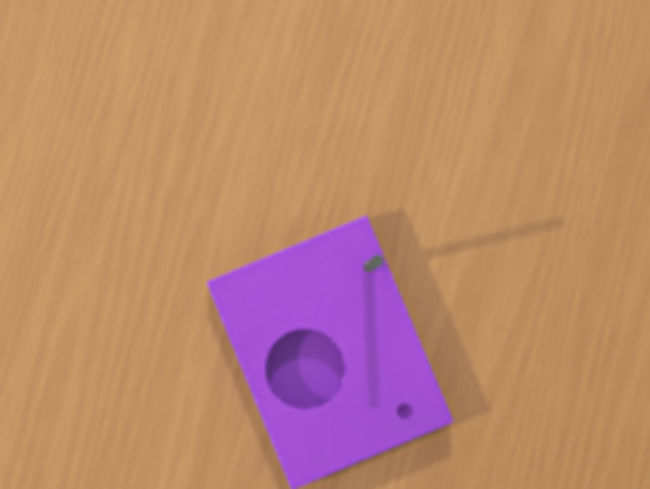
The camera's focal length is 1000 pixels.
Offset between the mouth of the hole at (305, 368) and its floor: 1.0 cm
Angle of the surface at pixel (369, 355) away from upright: 90°
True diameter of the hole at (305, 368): 3.3 cm
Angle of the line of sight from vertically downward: 5°
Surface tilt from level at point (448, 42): 0°
